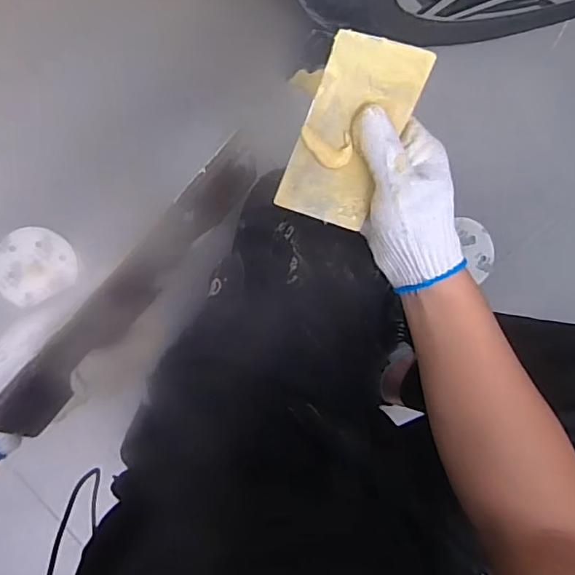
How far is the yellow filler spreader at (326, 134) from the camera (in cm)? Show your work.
Endpoints: (389, 40), (312, 218)
Actual size: about 14.0 cm
Apparent size = sqrt((389 - 312)^2 + (218 - 40)^2) = 194 px
Focal length: about 540 px
Distance from the camera = focal length * actual size / apparent size = 540 * 14.0 / 194 = 39.0 cm
